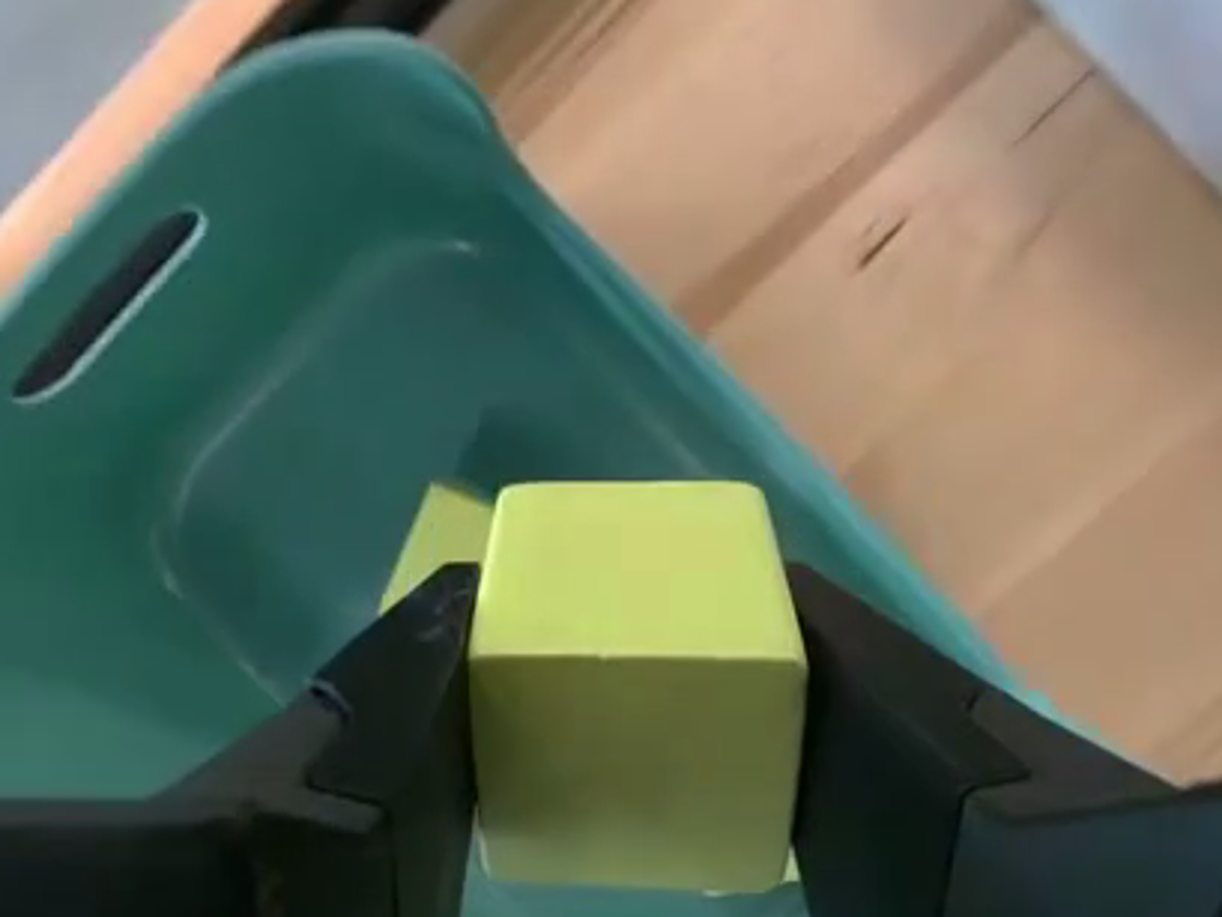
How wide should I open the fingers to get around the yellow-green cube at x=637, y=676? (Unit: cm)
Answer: roughly 2.9 centimetres
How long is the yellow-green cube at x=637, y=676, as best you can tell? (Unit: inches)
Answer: roughly 1.6 inches
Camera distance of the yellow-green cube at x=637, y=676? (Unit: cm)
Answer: roughly 8.1 centimetres
